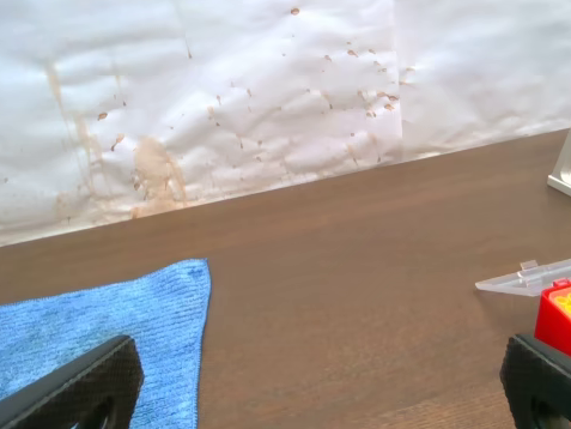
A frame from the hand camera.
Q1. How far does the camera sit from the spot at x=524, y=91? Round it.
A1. 24 inches

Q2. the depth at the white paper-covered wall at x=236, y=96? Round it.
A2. 22 inches

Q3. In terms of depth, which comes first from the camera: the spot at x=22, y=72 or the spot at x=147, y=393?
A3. the spot at x=147, y=393

